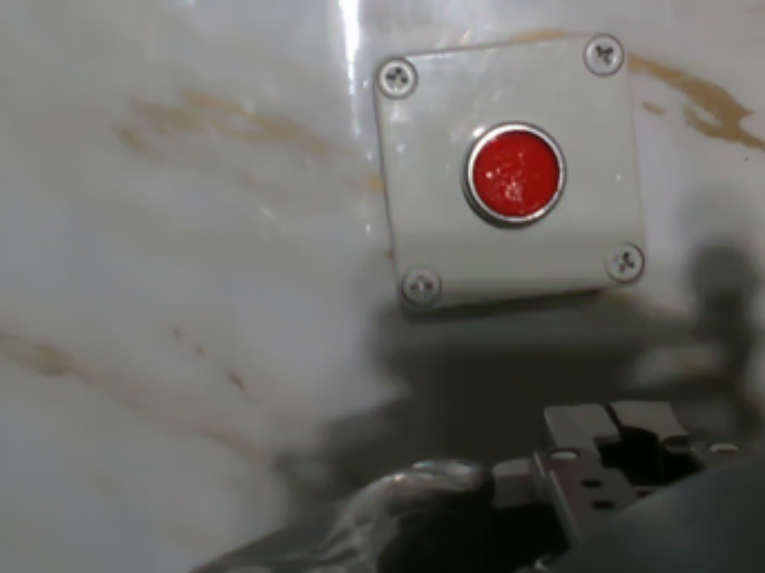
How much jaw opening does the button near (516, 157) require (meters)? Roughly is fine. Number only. 0.03
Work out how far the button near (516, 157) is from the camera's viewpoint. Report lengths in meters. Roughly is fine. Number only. 0.29
